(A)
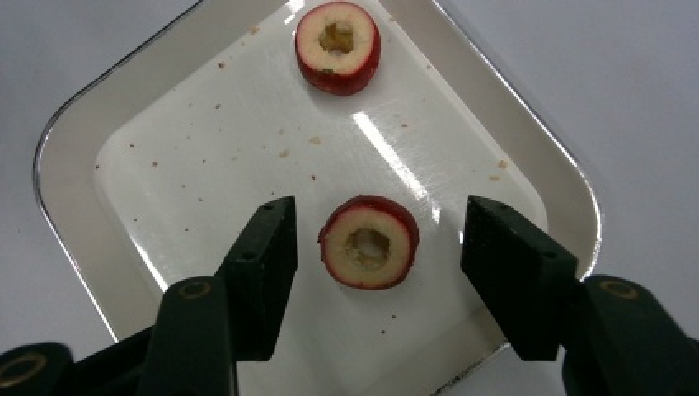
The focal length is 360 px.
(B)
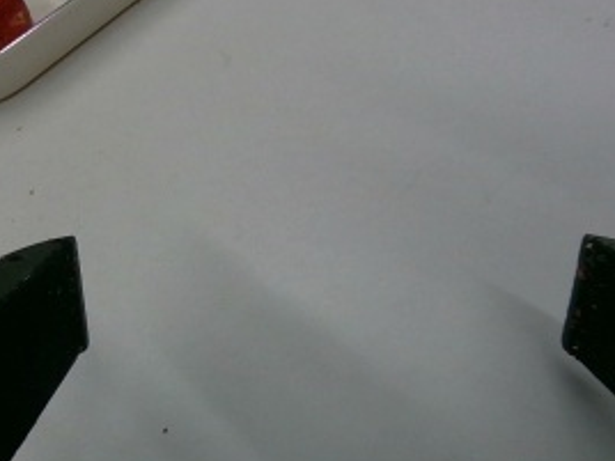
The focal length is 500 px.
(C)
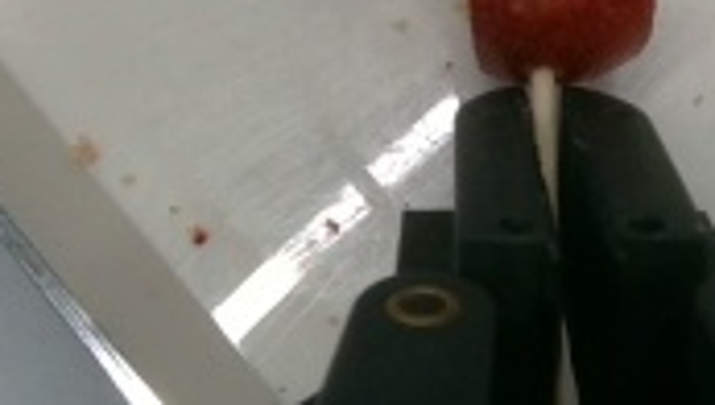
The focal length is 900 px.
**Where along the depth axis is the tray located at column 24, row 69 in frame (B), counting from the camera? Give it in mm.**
That's 164 millimeters.

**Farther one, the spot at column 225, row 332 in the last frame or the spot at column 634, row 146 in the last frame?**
The spot at column 225, row 332 in the last frame is farther.

